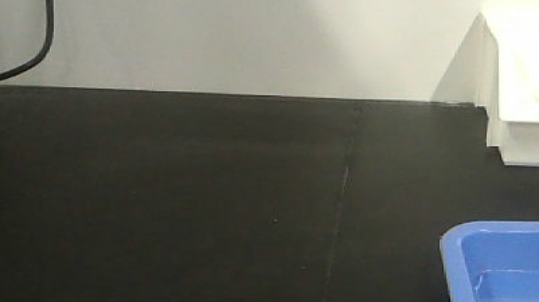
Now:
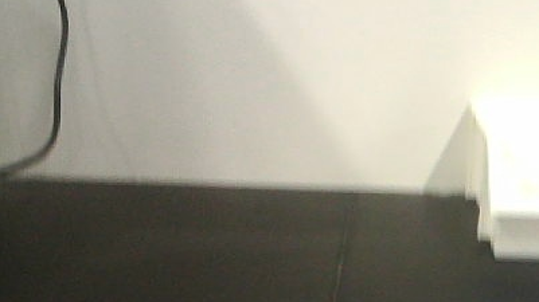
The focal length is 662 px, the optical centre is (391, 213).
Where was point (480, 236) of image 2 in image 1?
[489, 142]
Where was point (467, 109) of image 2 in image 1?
[477, 17]
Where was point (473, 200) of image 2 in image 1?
[482, 107]
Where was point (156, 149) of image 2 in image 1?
[155, 57]
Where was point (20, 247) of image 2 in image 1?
[20, 154]
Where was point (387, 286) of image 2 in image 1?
[394, 193]
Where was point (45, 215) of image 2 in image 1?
[44, 123]
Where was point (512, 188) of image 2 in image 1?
[523, 95]
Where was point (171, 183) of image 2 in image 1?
[172, 93]
